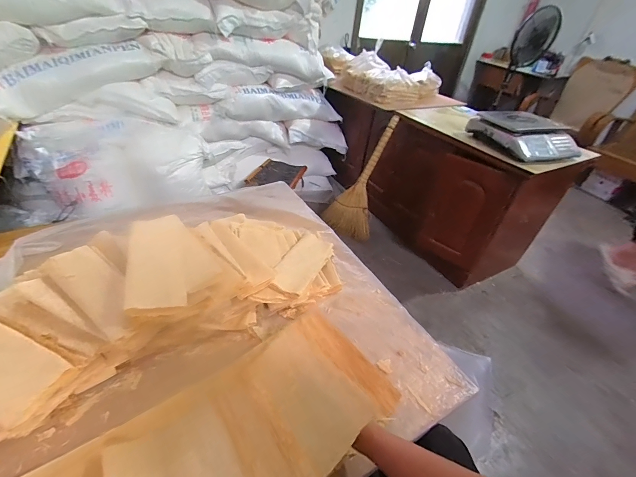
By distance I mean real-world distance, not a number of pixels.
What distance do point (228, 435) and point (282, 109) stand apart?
5.817ft

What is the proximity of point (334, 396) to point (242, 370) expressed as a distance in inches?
7.94

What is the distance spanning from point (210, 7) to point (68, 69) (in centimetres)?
68.7

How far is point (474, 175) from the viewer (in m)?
1.353

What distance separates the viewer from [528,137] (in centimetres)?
122.4

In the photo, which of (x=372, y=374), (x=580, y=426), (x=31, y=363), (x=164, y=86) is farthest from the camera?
(x=164, y=86)

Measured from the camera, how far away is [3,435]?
48.3 centimetres

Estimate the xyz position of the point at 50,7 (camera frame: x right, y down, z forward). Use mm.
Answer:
(-1040, -897, 1191)

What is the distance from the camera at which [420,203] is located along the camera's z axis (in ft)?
5.550

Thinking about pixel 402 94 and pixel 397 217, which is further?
pixel 397 217

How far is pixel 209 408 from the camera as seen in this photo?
557mm

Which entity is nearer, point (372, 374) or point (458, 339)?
point (372, 374)

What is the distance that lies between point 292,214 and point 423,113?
1079 mm

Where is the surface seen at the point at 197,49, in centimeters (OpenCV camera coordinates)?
(-59.5, -93.6, 152.1)

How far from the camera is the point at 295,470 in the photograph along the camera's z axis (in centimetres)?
45.0

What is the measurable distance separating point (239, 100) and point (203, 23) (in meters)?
0.378

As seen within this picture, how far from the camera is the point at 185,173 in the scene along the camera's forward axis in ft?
5.182

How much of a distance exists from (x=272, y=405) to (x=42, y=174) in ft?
4.756

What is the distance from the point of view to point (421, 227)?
1757mm

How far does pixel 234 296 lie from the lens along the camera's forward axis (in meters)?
0.682

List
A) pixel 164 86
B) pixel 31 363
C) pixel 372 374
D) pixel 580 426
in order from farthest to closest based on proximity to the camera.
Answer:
pixel 164 86 → pixel 580 426 → pixel 372 374 → pixel 31 363

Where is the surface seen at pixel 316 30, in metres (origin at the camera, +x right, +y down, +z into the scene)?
(-0.009, -1.190, 1.757)

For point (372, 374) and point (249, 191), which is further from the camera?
point (249, 191)
